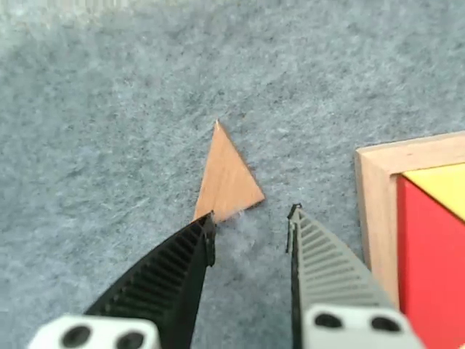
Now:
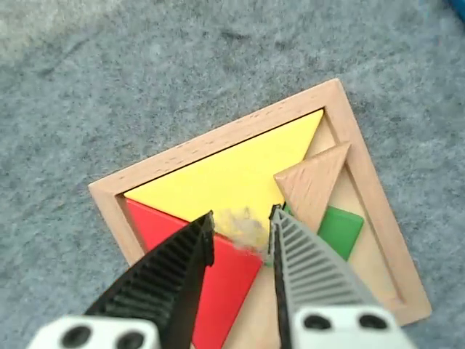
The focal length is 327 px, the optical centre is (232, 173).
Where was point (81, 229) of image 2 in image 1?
[310, 201]
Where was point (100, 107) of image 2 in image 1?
[398, 56]
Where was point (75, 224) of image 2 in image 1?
[305, 194]
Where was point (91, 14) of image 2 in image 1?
out of view
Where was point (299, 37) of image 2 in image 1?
out of view
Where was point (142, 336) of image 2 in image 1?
on the gripper
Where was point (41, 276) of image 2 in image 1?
[241, 243]
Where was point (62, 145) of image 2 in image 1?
[327, 94]
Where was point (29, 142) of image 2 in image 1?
[285, 80]
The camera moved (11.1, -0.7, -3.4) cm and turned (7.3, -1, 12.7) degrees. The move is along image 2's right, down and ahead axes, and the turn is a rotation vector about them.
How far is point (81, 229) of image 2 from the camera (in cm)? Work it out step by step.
In image 1: (310, 201)
Lens distortion: small
Corrected for the turn = (310, 201) rotated by (-7.3, 1, -12.7) degrees = (326, 225)
Disparity in x = 326 − 81 = 245 px
Pixels from centre = 326 − 232 = 94 px
Depth = (focal length × move right − pixels from centre × move ahead) ÷ disparity = (327 × 11.1 − 94 × (-3.4)) ÷ 245 = (3629.7 − (-319.6)) ÷ 245 = 3949.3 ÷ 245 = 16.1 cm
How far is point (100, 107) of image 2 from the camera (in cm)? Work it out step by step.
In image 1: (398, 56)
Lens distortion: small
Corrected for the turn = (398, 56) rotated by (-7.3, 1, -12.7) degrees = (374, 68)
Disparity in x = 374 − 100 = 274 px
Pixels from centre = 374 − 232 = 142 px
Depth = (focal length × move right − pixels from centre × move ahead) ÷ disparity = (327 × 11.1 − 142 × (-3.4)) ÷ 274 = (3629.7 − (-482.8)) ÷ 274 = 4112.5 ÷ 274 = 15.0 cm
